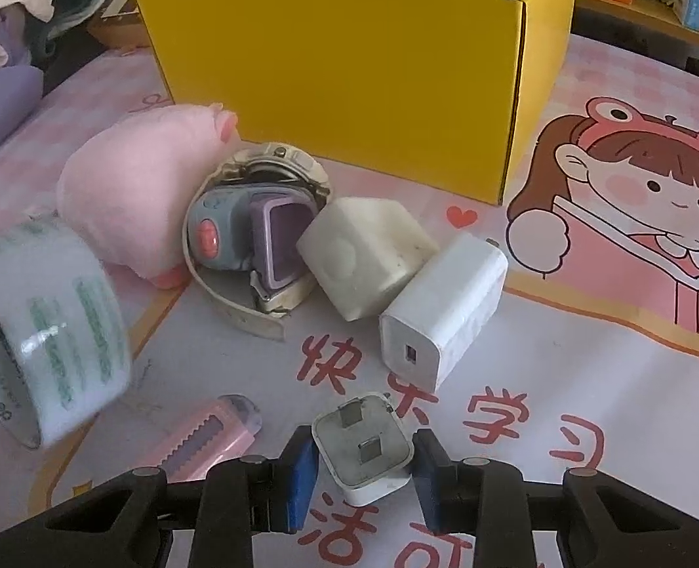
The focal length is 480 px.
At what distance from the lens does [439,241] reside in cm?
24.8

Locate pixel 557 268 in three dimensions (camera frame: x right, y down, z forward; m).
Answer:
(0.104, -0.009, 0.230)

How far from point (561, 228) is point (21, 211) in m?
0.377

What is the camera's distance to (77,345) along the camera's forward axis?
14.3 cm

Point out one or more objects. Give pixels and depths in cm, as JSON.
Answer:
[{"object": "box", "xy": [351, 51], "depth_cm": 22.7}]

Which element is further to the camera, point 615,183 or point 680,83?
point 680,83

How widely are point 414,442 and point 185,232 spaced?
148mm

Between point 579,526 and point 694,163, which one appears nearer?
point 579,526

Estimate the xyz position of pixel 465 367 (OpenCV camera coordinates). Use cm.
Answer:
(4.9, 3.5, 20.3)

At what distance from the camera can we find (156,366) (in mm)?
219

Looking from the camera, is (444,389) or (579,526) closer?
(579,526)

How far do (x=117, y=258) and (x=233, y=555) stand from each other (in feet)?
0.655

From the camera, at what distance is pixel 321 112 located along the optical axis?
271 millimetres

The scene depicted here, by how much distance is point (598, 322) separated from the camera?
20.8 centimetres

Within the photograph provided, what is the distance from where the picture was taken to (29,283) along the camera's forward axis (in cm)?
13.4

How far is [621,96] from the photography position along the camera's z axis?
33.1 cm

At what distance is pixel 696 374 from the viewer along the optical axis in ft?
0.605

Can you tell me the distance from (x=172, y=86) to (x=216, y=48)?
62 mm
